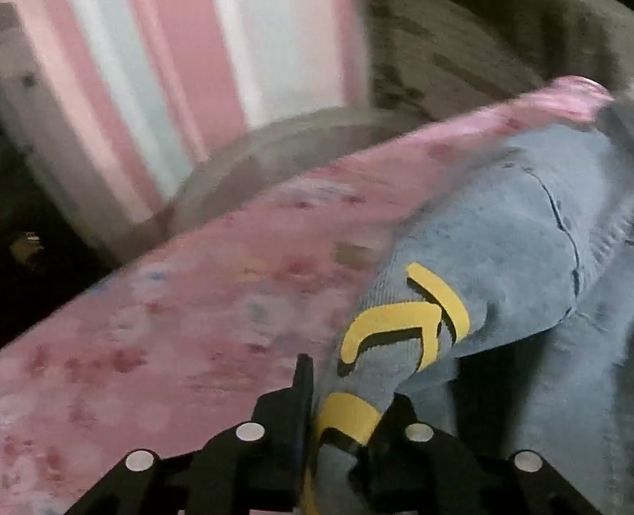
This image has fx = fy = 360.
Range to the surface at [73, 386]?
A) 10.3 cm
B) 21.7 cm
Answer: B
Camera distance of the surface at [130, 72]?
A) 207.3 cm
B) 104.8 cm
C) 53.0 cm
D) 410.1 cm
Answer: C
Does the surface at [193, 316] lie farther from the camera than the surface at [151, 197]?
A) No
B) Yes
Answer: A
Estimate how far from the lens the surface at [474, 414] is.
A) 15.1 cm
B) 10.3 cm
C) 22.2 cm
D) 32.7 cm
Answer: A
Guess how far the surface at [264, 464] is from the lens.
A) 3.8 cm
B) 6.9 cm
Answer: B
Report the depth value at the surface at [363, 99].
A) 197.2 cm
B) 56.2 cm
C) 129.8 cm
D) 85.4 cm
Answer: D
